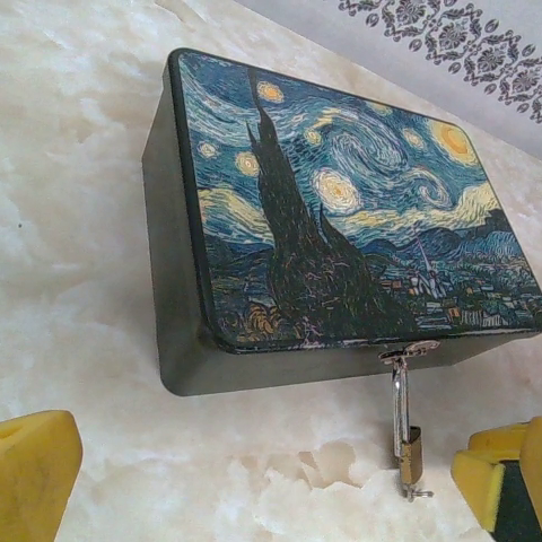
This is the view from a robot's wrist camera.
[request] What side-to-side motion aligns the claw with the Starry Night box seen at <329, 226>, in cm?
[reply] right by 1.5 cm
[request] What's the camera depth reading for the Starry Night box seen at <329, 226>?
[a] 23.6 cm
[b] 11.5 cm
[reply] a
